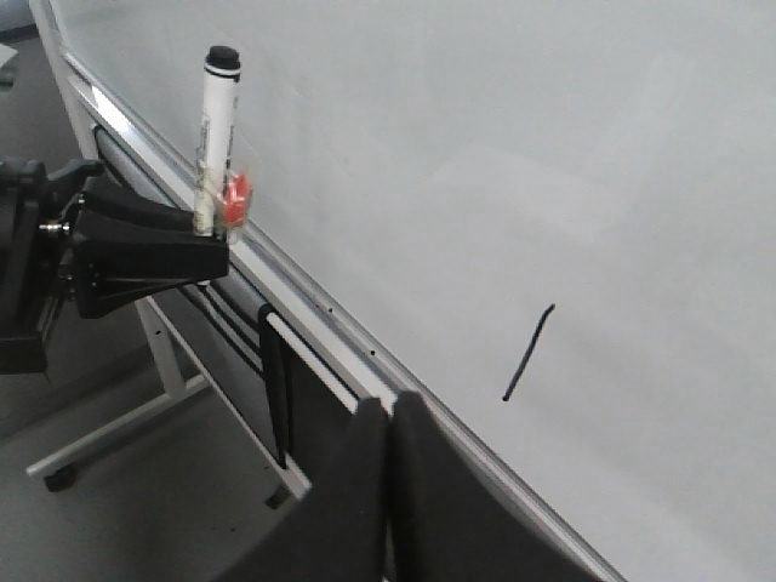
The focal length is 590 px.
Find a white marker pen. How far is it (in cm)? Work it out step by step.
Position in the image: (222, 63)
Edge pixels: (209, 235), (224, 46)
Size in pixels = sqrt((224 - 209)**2 + (235 - 46)**2) = 190 px
Actual size ~ 9.0 cm
Distance from the camera = focal length * actual size / size in pixels = 590 * 9.0 / 190 = 27.9 cm
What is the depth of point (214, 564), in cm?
114.9
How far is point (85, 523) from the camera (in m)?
1.188
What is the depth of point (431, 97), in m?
0.250
